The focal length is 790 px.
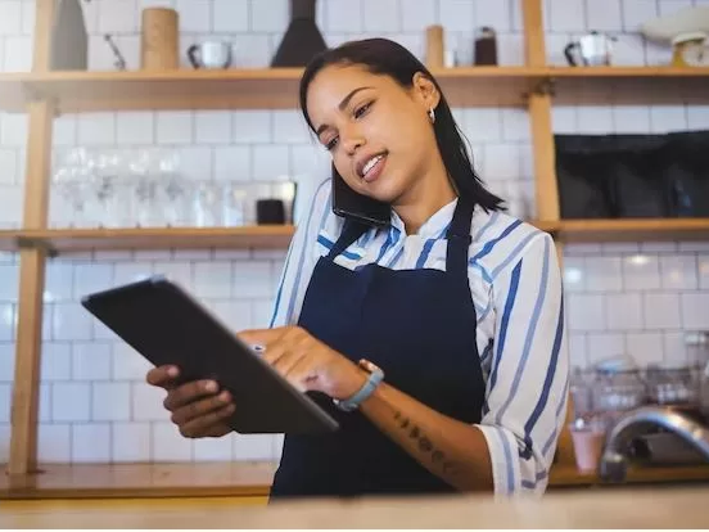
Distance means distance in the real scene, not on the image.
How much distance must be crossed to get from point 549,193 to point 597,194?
123mm

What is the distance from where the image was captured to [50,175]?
156cm

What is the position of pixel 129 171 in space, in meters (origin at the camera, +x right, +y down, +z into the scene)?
(-0.43, -0.18, 1.50)

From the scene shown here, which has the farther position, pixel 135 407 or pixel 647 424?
pixel 135 407

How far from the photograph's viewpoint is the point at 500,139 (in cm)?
167

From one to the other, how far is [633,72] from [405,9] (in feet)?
1.65

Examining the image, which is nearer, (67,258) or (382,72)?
(382,72)

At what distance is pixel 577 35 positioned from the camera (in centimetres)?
170

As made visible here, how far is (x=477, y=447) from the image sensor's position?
0.71 metres

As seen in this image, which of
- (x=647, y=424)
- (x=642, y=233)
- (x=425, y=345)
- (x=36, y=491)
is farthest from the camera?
(x=642, y=233)

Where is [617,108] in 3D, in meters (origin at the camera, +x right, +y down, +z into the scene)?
(0.56, -0.34, 1.69)

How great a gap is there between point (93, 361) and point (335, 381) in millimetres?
1091

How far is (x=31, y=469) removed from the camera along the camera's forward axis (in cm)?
147

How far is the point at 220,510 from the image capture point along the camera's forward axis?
259 millimetres

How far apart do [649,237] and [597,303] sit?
171 mm

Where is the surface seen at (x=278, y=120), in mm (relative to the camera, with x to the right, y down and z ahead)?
(-160, -306, 1658)

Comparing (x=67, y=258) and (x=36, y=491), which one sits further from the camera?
(x=67, y=258)

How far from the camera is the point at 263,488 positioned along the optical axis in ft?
4.27

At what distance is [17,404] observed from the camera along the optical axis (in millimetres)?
1469

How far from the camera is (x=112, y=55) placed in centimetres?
166

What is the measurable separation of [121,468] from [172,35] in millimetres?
853

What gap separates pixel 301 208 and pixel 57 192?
518 mm

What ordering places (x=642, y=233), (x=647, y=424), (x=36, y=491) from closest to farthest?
(x=647, y=424) < (x=36, y=491) < (x=642, y=233)
